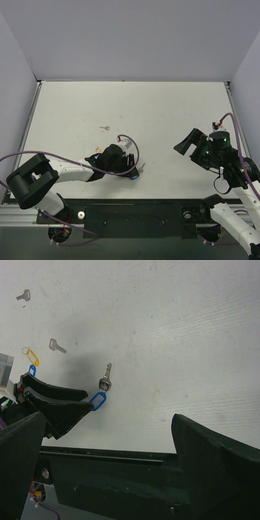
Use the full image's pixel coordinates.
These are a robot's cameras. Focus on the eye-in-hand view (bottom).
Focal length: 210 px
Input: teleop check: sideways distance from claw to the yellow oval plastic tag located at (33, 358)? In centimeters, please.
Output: Left: 18.6 centimeters
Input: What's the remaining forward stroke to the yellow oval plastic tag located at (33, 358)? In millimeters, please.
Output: 304 millimeters
